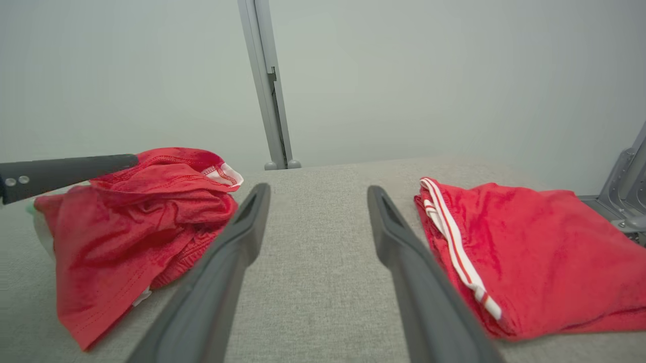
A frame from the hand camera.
- Estimate the distance between the camera and the spot at pixel [565, 295]. Answer in a sentence.
- The spot at pixel [565, 295] sits 17.3 cm from the camera.
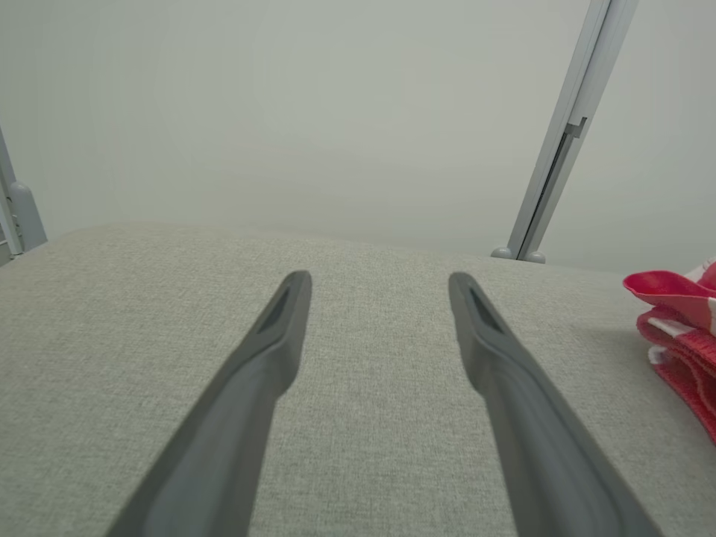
- Estimate the distance between the camera and the spot at pixel [85, 86]. Answer in a sentence.
- The spot at pixel [85, 86] sits 64.1 cm from the camera.
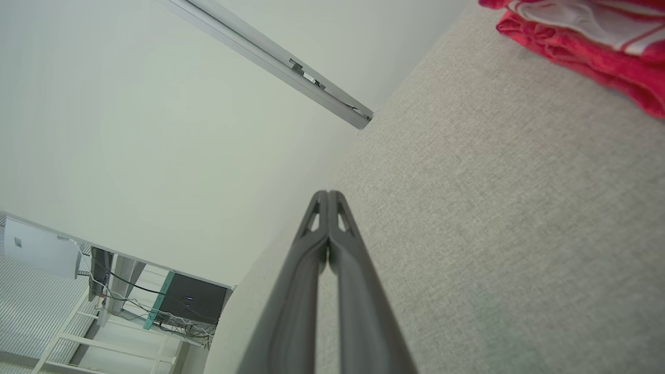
- Estimate the distance between the camera and the spot at pixel [349, 180]. Answer in a sentence.
- The spot at pixel [349, 180] sits 35.0 cm from the camera.
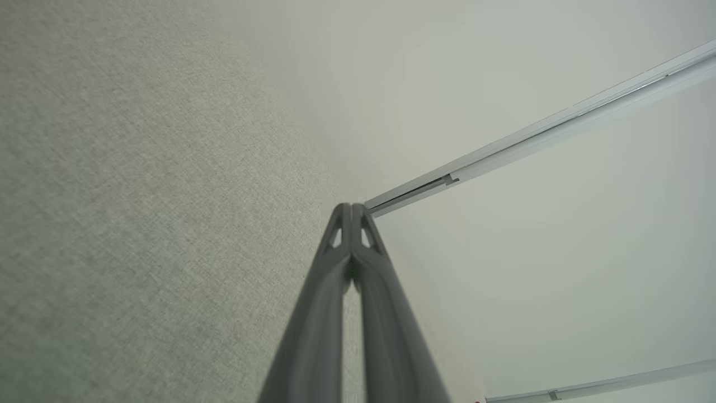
- Estimate the distance between the camera and the spot at pixel [597, 262]. Answer in a sentence.
- The spot at pixel [597, 262] sits 77.2 cm from the camera.
